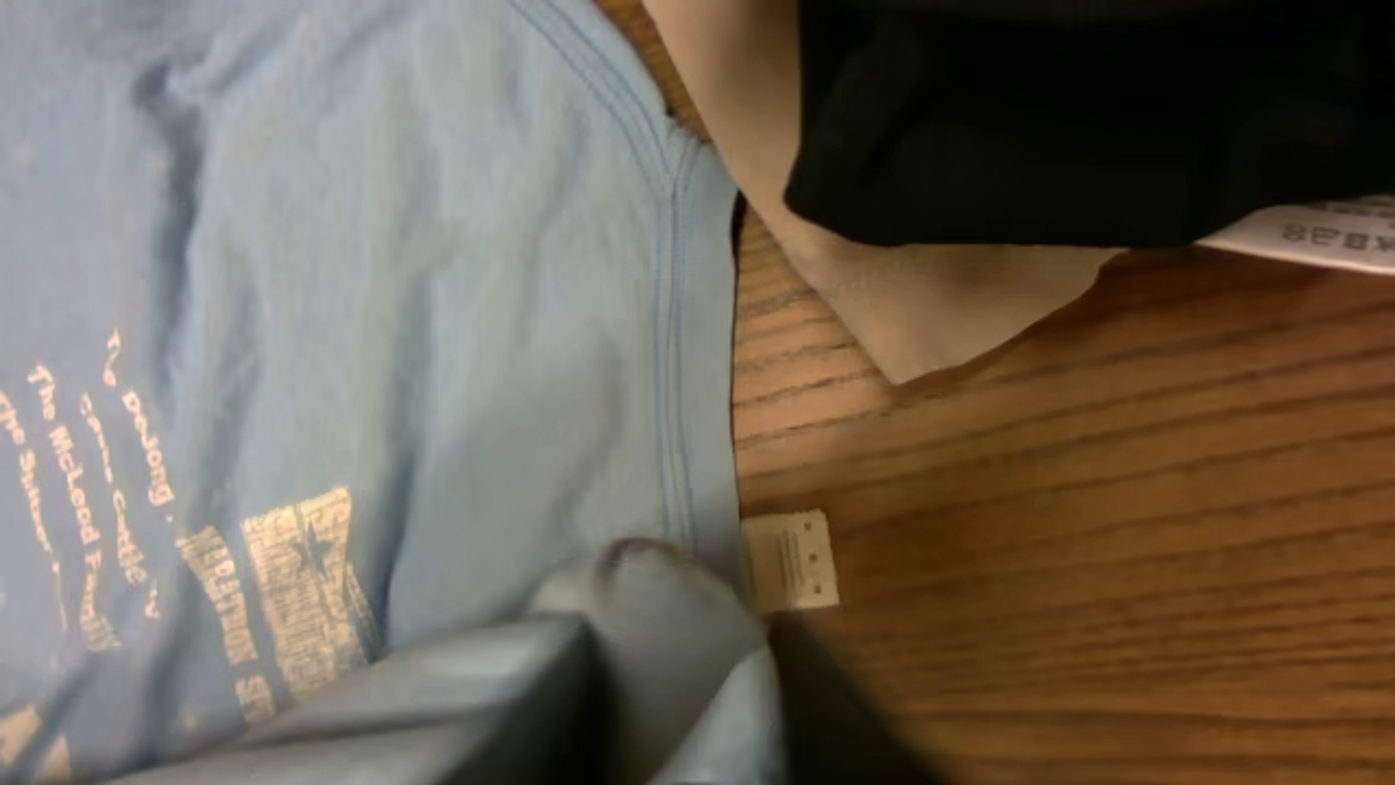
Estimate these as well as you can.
Centring the T-shirt seen at (365, 206) horizontally in the frame: does it need to travel right or left? Answer: right
Is the T-shirt seen at (365, 206) sitting left or right of the small white tag seen at (787, 537) in the photo? Answer: left
The gripper's maximum opening is 0.05 meters. Is the small white tag seen at (787, 537) too wide to go between the fingers? Answer: nope
